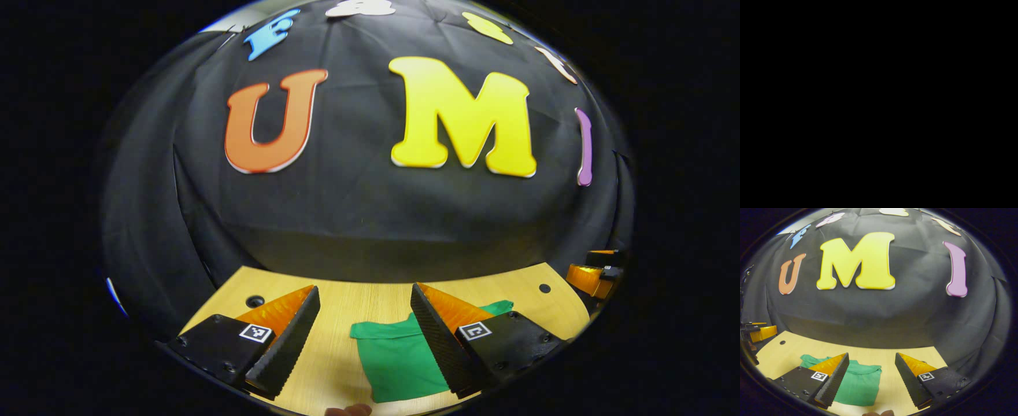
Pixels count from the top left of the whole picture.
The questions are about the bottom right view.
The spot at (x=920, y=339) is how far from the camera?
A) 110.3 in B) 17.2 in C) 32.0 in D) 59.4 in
B
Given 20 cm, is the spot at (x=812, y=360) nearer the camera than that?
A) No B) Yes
A
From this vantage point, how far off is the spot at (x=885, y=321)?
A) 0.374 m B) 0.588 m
A
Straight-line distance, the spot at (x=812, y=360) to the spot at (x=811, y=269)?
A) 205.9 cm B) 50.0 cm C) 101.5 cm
B
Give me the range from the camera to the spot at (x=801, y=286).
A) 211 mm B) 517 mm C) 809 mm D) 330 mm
D
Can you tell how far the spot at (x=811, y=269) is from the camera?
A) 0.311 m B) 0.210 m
A
